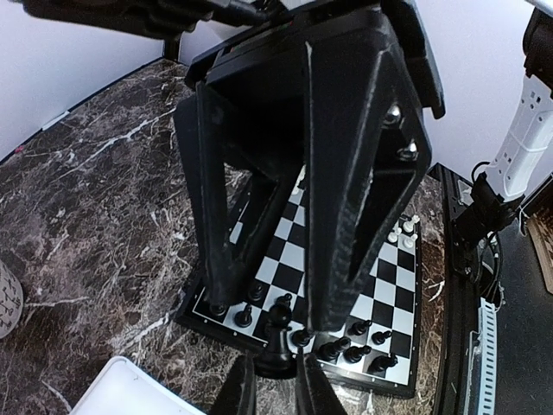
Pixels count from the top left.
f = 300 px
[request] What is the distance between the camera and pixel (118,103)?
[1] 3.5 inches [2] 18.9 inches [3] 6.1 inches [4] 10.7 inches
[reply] [2] 18.9 inches
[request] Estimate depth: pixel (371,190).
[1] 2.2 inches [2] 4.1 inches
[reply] [2] 4.1 inches
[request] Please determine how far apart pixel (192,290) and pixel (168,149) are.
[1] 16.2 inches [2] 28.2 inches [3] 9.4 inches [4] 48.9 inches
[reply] [3] 9.4 inches
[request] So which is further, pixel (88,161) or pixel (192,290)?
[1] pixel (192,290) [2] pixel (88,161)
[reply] [2] pixel (88,161)
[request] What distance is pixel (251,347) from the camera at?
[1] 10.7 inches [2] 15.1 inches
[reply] [1] 10.7 inches
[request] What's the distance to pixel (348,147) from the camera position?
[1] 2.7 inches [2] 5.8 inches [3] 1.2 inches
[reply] [1] 2.7 inches
